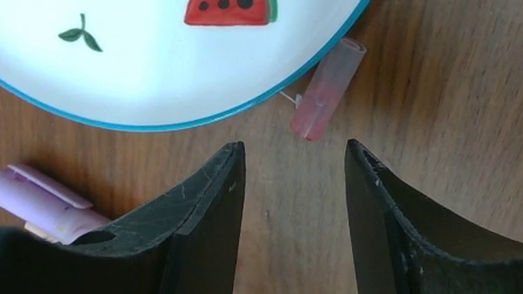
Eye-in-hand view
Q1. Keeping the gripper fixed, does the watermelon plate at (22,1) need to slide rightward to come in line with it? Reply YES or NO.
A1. YES

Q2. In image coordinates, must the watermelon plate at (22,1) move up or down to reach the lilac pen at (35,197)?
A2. down

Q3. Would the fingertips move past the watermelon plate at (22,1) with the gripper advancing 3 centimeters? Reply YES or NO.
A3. NO

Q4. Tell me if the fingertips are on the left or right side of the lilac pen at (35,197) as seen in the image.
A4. right

